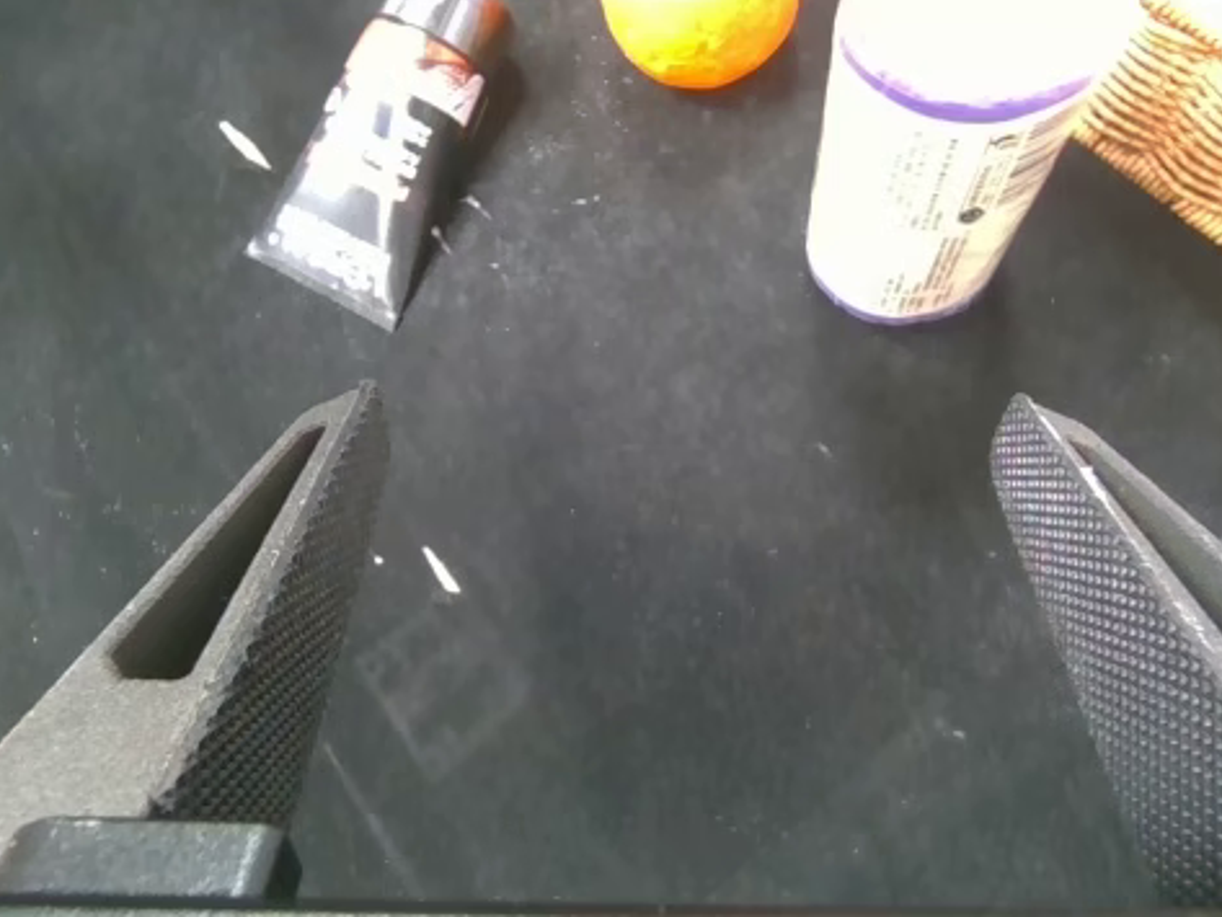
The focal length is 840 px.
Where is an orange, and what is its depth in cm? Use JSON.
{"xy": [698, 34], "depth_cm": 28.4}
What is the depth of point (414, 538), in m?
0.293
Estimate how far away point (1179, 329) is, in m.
0.270
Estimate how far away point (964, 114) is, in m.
0.186
